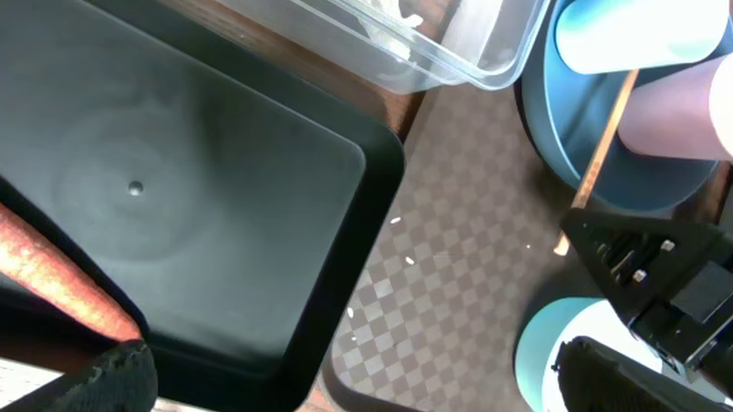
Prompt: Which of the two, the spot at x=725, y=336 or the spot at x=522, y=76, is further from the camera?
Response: spot at x=522, y=76

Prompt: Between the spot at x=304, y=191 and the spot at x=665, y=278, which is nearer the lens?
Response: spot at x=665, y=278

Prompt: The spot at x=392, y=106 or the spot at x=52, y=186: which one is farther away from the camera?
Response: spot at x=392, y=106

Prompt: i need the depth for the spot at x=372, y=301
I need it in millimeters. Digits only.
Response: 305

